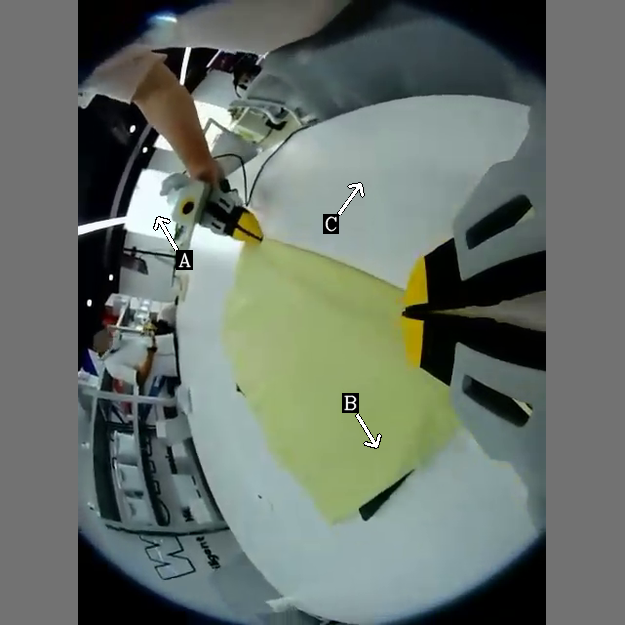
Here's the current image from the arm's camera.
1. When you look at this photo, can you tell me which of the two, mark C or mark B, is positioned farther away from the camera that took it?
Mark C, I'd say.
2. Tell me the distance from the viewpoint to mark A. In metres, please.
Looks like 3.804 metres.
